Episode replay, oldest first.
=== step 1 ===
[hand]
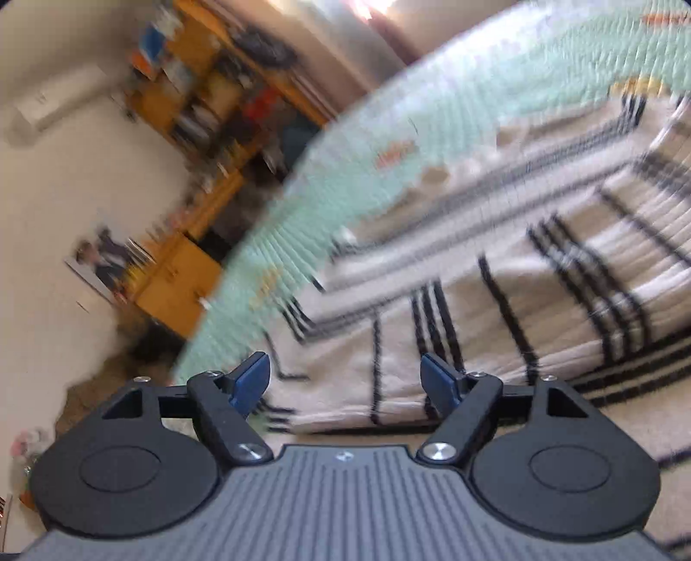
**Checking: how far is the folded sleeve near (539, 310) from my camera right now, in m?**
0.141 m

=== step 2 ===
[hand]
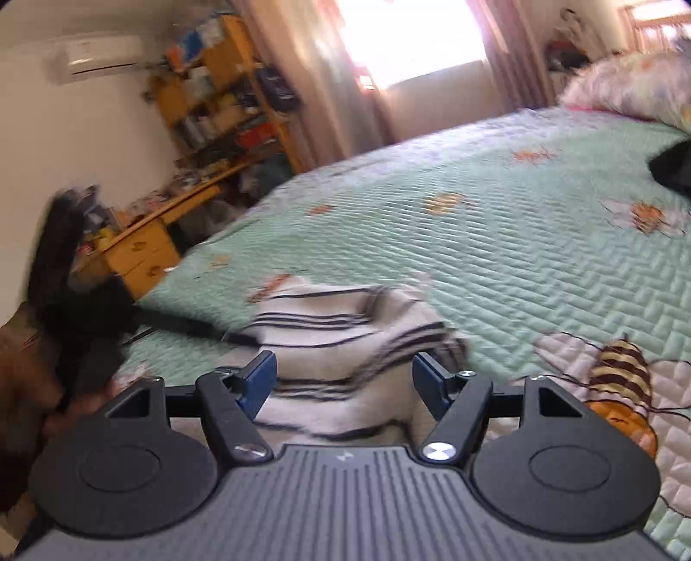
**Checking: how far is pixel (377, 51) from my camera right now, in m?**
2.008 m

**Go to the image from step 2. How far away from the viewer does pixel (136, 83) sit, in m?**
1.908 m

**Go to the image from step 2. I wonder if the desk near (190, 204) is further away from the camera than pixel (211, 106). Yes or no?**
no

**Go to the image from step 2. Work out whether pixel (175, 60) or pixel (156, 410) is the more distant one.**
pixel (175, 60)

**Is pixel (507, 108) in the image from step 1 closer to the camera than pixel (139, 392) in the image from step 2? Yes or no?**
no

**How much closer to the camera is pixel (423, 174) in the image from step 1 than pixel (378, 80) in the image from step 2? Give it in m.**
1.759 m

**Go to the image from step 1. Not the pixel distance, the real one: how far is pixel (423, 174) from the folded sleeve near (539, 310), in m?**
0.232 m

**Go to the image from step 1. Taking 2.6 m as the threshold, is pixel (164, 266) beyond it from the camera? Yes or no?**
no

